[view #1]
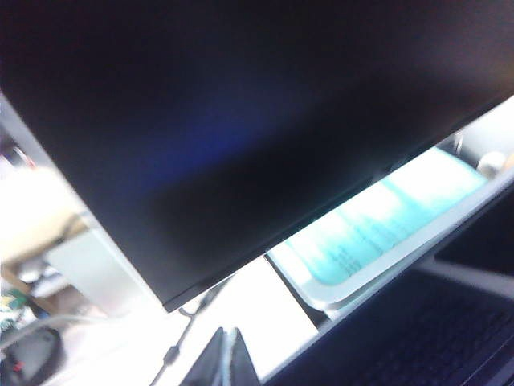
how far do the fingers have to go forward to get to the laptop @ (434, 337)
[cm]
21.4 centimetres
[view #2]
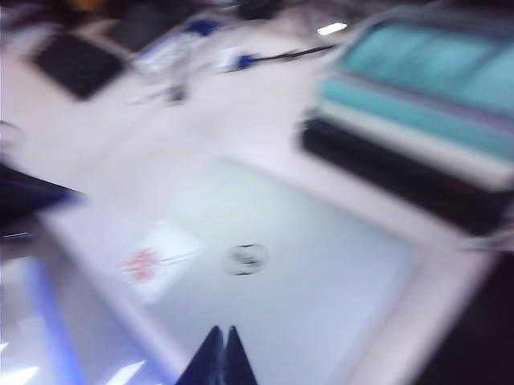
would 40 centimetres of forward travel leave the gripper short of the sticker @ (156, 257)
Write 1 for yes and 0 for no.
0
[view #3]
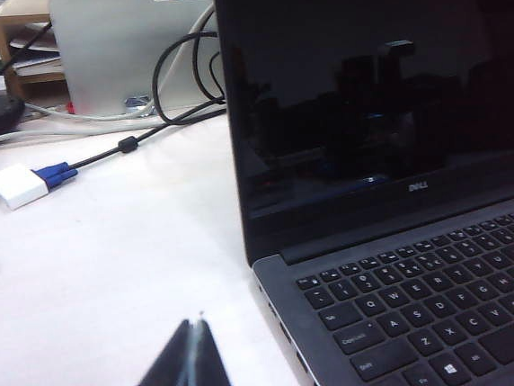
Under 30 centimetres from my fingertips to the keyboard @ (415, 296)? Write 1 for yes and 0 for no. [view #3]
1
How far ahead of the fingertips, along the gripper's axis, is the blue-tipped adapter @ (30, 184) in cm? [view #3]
28.4 centimetres
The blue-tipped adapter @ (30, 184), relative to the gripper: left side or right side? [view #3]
left
